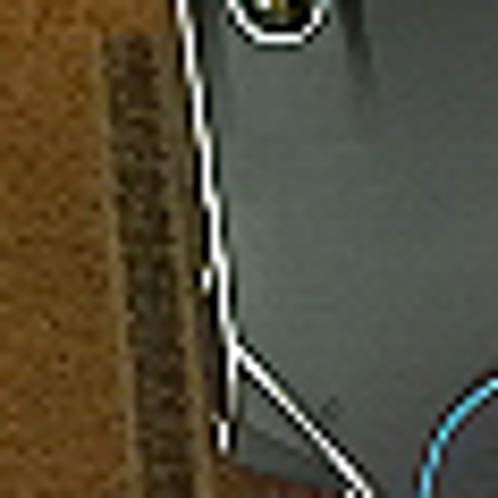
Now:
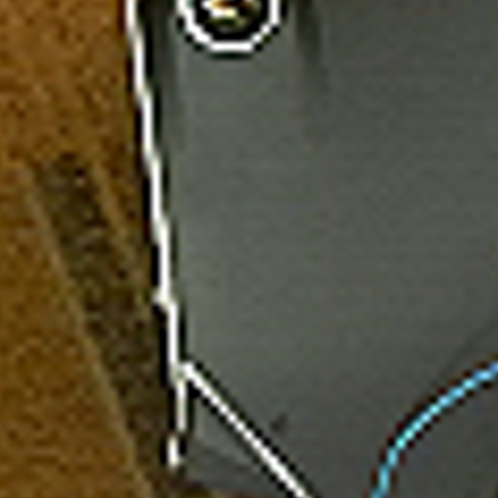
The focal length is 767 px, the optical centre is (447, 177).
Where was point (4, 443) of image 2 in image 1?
[8, 284]
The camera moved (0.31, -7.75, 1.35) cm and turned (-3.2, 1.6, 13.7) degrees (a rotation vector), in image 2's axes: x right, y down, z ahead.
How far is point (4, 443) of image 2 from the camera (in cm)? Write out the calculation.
Match in image 1: (8, 284)
Lens distortion: small
With the camera's turn undone = (8, 284) rotated by (3.2, -1.6, -13.7) degrees = (17, 346)
Shift in y = 346 - 443 = -97 px
Pixels from centre = 346 - 177 = 169 px
Depth = (focal length * move down - pixels from centre * move ahead) / shift = (767 * (-7.75) - 169 * 1.35) / (-97) = (-5944.25 - 228.15) / (-97) = -6172.4 / (-97) = 63.6 cm
